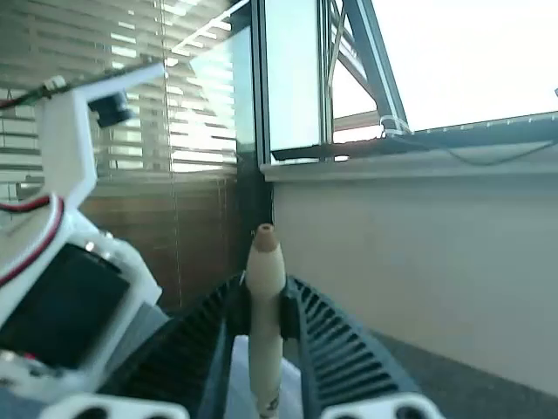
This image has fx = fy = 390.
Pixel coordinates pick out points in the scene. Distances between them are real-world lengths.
### Determine the distance from the spot at [418, 302] to the spot at [34, 236].
~478 mm

### Of the spot at [418, 302] and the spot at [168, 392], which one is farther from the camera?
the spot at [418, 302]

### Report the depth value at the spot at [518, 73].
~640 mm

### Along the viewing direction, how far away is the spot at [34, 236]?
~111 mm

### Tell me which of the spot at [78, 308] and the spot at [290, 107] sits nearer to the lens.
the spot at [78, 308]

### How far away from the viewer does the spot at [164, 162] sit?
~642 mm

### Estimate how far the spot at [290, 107] lies from the spot at [518, 73] in the physical scene.
~387 mm

